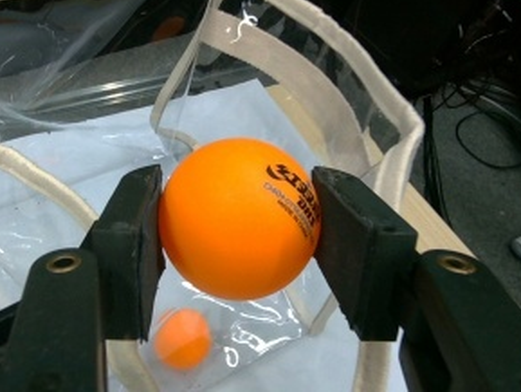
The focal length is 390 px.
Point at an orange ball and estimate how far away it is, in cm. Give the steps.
Location: (182, 336)
Edge pixels: (182, 309), (182, 369)
Apparent size = 369 - 309 = 60 px
Actual size ≈ 3.9 cm
Distance from the camera = focal length * actual size / apparent size = 390 * 3.9 / 60 = 25.4 cm
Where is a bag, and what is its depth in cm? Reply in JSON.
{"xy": [26, 82], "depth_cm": 24.0}
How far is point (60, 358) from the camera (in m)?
0.048
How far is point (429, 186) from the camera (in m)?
1.258
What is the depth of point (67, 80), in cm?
25.6
